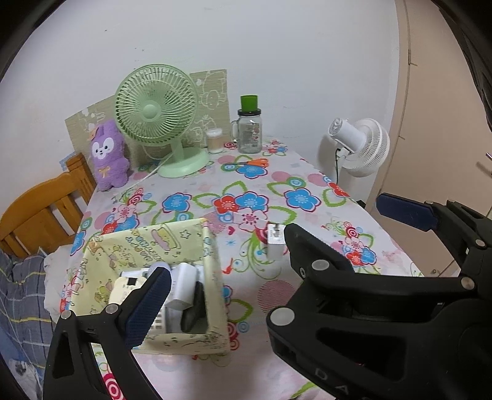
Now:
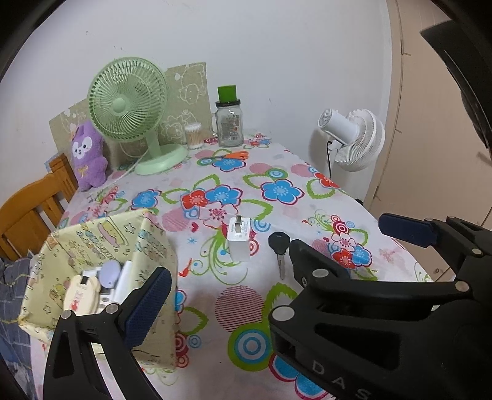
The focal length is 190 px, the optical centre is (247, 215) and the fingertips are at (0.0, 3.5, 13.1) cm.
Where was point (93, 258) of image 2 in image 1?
[139, 260]
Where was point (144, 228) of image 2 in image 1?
[207, 235]
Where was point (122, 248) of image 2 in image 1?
[173, 251]
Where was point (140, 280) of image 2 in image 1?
[214, 279]
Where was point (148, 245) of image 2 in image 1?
[212, 250]
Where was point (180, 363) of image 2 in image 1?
[231, 346]
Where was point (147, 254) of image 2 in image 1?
[214, 258]
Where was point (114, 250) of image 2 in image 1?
[164, 252]
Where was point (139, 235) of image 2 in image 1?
[205, 242]
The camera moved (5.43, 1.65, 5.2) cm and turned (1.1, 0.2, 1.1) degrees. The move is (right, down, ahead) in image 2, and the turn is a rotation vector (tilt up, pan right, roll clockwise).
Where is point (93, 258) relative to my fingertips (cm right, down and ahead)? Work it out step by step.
Match in image 1: (139, 260)
Lens distortion: too large to triangulate
Depth ≈ 20.3 cm
Right of the camera ≈ -22.4 cm
Down from the camera ≈ 6.2 cm
Offset = (right, down, depth) - fingertips = (-22.4, 6.2, 20.3) - (0.0, 3.5, 13.1) = (-22.4, 2.7, 7.2) cm
Would closing now pinch that exact spot? no
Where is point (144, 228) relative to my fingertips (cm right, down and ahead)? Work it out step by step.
Match in image 1: (207, 235)
Lens distortion: too large to triangulate
Depth ≈ 16.7 cm
Right of the camera ≈ -10.2 cm
Down from the camera ≈ 1.3 cm
Offset = (right, down, depth) - fingertips = (-10.2, 1.3, 16.7) - (0.0, 3.5, 13.1) = (-10.2, -2.2, 3.6) cm
Would closing now pinch that exact spot? no
